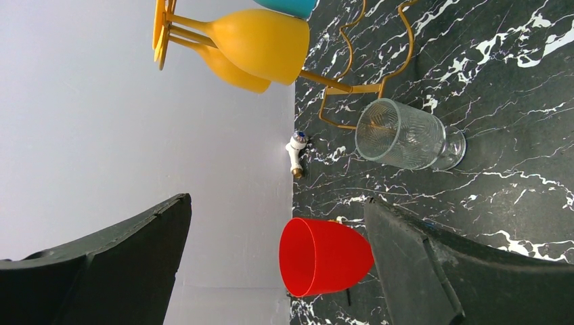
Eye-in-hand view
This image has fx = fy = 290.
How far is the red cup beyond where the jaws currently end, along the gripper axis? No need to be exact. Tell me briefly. About 0.03 metres.
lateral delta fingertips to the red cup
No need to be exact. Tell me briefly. 0.05 metres right.
